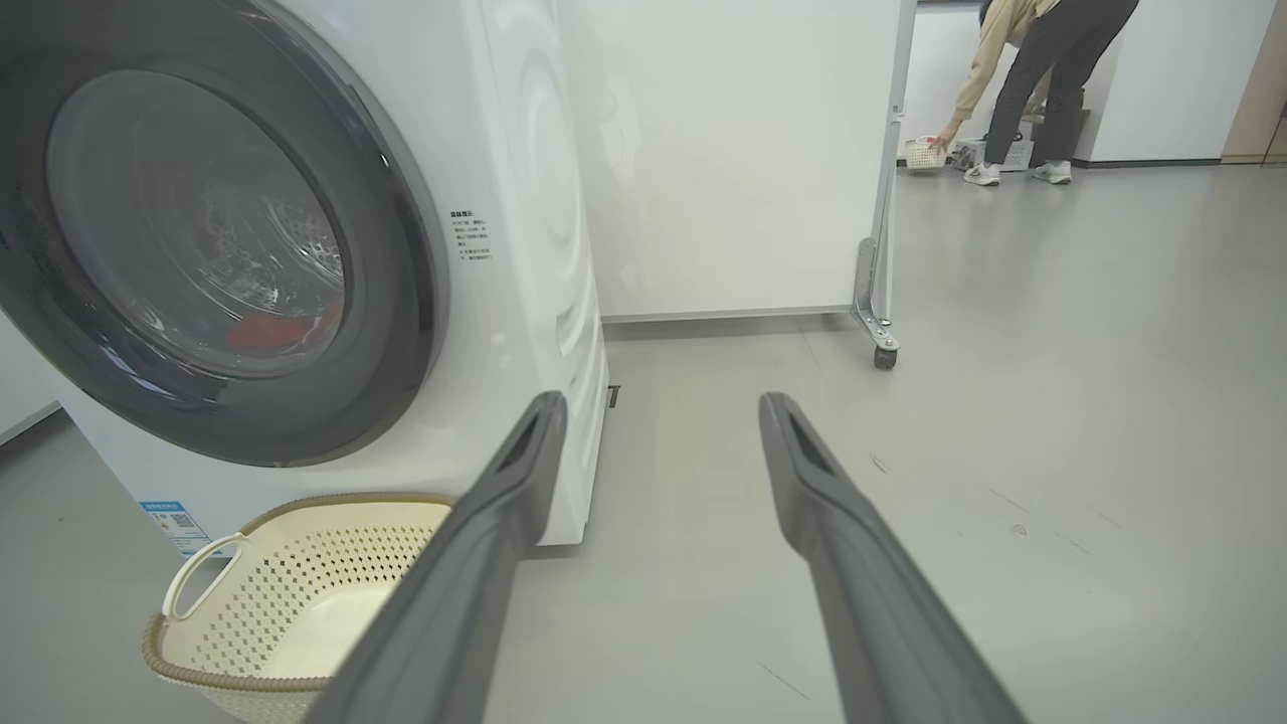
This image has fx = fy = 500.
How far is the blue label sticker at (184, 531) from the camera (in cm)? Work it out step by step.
True size ~ 8.6 cm
Endpoints: (158, 502), (199, 549)
Size in pixels = sqrt((199 - 158)**2 + (549 - 502)**2) = 62 px
Distance = focal length * true size / size in pixels = 500 * 8.6 / 62 = 69.4 cm
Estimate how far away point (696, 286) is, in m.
1.081
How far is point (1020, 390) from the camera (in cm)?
87.6
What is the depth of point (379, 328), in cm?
46.8
